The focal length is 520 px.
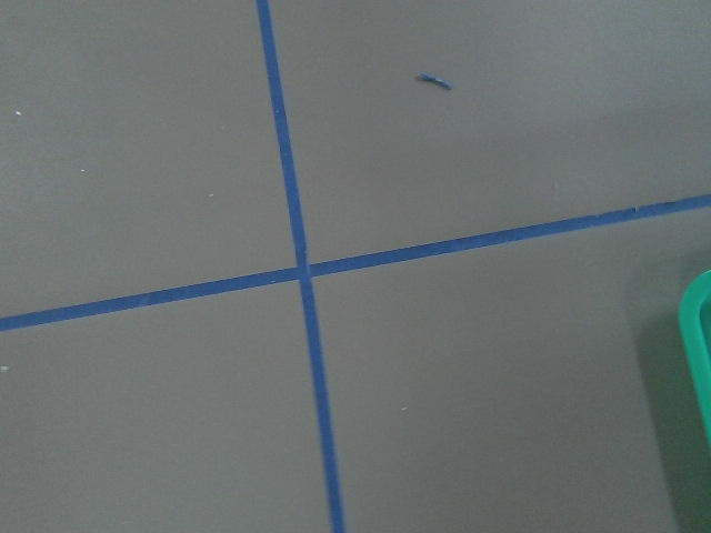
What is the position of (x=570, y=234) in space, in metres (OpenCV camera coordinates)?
(0.178, -0.028, 0.427)

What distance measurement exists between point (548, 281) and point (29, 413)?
0.431 m

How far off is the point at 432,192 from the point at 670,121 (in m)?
0.210

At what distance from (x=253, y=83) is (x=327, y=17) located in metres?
0.087

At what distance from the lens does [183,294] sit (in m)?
0.421

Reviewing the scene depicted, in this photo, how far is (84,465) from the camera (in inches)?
15.97

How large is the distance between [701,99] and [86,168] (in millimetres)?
524

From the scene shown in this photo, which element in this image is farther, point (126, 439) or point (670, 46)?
point (670, 46)

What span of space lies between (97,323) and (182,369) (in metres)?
0.079

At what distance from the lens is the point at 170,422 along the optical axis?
0.410 m

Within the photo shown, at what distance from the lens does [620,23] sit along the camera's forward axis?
44.6 cm

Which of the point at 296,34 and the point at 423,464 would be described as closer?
the point at 423,464

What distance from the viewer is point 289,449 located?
0.408 meters

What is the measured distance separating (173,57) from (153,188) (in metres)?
0.116

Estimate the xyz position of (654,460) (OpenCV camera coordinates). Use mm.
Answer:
(237, 152, 406)

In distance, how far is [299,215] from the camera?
16.86 inches

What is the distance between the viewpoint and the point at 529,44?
445 mm

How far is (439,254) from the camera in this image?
42.6 centimetres

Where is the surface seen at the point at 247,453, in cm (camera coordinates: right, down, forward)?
(-8.6, 14.6, 40.8)

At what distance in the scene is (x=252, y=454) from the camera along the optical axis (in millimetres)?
407
